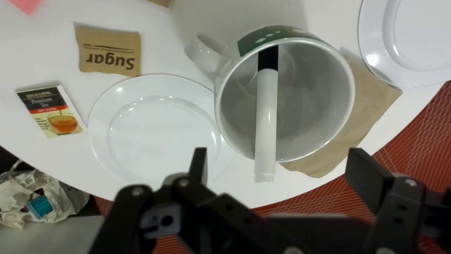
Tell me if the sugar packet at (x=108, y=51) is wider than 3.8cm. Write 1 for yes and 0 for no.

1

If you stretched a string from the sugar packet at (x=108, y=51) straight to the marker at (x=266, y=116), how long would it be? Reply in plain English.

They're about 17.0cm apart.

Figure out whether the marker at (x=266, y=116) or the sugar packet at (x=108, y=51) is nearer the camera. Reply in plain English.

The marker is closer.

